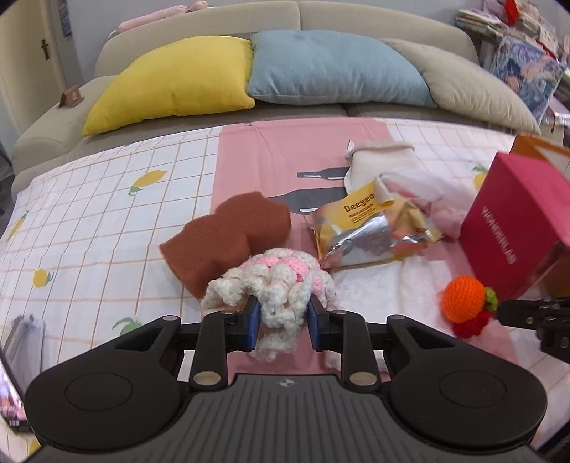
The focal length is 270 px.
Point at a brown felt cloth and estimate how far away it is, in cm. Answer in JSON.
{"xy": [248, 224], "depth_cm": 22.6}
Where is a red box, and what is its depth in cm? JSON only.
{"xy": [513, 232], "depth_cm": 17.0}
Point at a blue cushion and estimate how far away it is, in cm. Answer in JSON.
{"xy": [301, 68], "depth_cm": 45.4}
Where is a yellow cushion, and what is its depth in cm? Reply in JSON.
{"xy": [195, 74], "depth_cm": 44.8}
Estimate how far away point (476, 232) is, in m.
0.229
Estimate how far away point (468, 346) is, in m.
0.063
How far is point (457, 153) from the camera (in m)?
0.393
